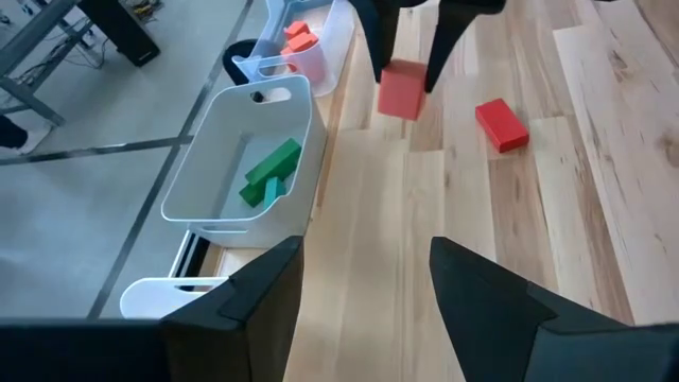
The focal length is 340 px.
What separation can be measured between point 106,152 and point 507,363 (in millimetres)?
3006

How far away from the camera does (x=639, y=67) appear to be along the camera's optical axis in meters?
0.358

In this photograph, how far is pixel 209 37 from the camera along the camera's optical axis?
9.754ft

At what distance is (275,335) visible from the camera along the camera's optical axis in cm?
7.2

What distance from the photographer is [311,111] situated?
0.400 m

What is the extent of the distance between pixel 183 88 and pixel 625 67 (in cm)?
283.0

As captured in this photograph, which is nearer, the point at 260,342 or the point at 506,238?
the point at 260,342

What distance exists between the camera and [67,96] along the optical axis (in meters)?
3.267

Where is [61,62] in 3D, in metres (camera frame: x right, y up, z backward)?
(-2.888, 1.360, -3.496)

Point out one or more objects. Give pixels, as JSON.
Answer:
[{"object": "white bin", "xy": [239, 216]}]

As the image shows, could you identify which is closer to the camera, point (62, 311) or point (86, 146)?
point (62, 311)

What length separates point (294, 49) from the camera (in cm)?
47.6

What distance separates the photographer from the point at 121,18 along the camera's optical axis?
9.582 ft

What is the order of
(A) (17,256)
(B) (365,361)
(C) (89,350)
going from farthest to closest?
1. (A) (17,256)
2. (B) (365,361)
3. (C) (89,350)

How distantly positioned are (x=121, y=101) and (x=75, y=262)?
61.09 inches

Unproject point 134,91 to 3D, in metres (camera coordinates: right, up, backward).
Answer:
(-1.754, 0.867, -2.880)

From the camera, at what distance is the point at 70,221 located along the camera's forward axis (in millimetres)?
2156

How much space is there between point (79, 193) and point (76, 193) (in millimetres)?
24
